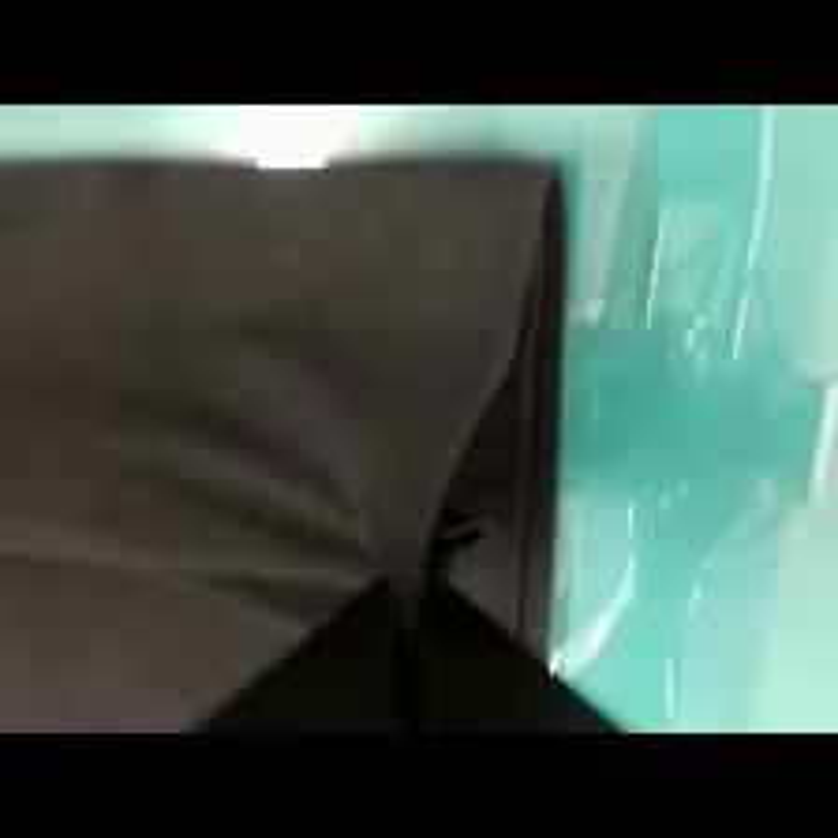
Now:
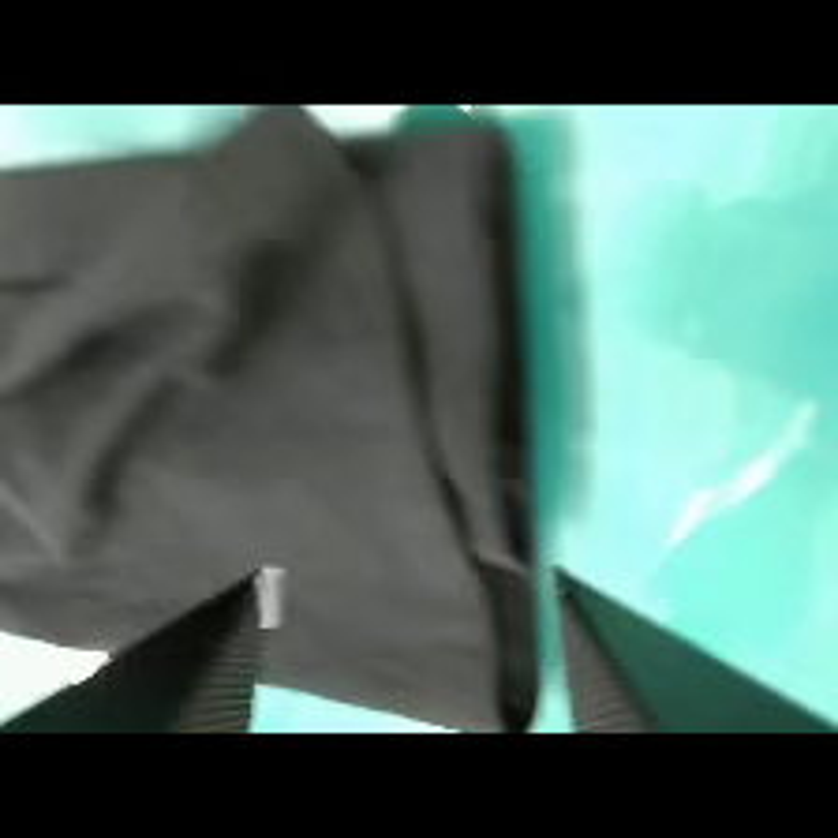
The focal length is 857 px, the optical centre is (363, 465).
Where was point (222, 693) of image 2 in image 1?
on the gripper
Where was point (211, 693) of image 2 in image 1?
on the gripper
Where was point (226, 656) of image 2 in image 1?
on the gripper
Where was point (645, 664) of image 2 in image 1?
on the gripper
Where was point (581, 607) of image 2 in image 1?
on the gripper
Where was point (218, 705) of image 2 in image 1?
on the gripper
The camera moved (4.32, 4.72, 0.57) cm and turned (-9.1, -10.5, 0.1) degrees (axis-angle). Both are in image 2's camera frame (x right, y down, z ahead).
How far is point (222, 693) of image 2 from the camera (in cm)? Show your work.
Match in image 1: it moves with the camera, so can't triangulate
Depth by eye ≈ 13.4 cm
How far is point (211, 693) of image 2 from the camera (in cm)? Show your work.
Match in image 1: it moves with the camera, so can't triangulate
Depth by eye ≈ 13.0 cm
